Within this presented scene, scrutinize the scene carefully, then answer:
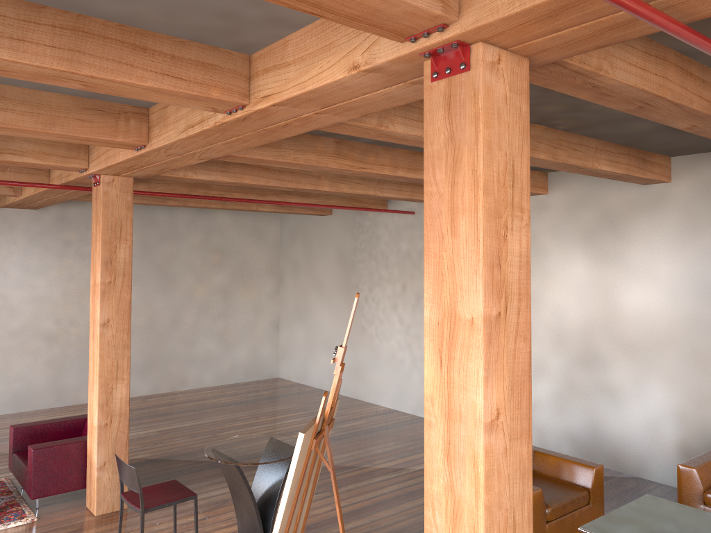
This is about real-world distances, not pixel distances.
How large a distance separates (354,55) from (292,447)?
3054 mm

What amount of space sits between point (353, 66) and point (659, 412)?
559cm

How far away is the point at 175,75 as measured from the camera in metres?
3.02

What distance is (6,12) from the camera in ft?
8.40

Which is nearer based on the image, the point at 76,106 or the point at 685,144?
the point at 76,106

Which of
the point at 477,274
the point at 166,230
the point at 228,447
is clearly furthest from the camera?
the point at 166,230

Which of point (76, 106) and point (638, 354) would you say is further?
point (638, 354)

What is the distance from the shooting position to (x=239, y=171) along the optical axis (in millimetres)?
6511

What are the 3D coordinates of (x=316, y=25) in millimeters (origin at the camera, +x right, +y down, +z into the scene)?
(-176, -973, 2810)

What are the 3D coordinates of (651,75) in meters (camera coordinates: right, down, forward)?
(1.46, -0.80, 3.02)

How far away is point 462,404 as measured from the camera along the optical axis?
87.7 inches

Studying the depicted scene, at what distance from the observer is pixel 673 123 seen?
3.68 metres

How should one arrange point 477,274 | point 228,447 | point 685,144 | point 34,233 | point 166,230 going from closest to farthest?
point 477,274 → point 228,447 → point 685,144 → point 34,233 → point 166,230

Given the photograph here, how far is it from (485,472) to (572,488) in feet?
11.5

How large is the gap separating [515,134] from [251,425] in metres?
7.28

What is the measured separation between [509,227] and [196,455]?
613 centimetres

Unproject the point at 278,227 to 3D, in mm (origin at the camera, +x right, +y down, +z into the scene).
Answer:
(-1531, -202, 12270)

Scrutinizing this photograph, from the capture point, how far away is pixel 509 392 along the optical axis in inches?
88.5

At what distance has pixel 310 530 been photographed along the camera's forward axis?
524 cm

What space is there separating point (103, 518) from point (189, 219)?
6350 mm

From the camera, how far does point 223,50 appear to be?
3186mm

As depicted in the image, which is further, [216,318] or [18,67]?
[216,318]

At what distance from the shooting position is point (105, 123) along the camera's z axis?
13.9 feet
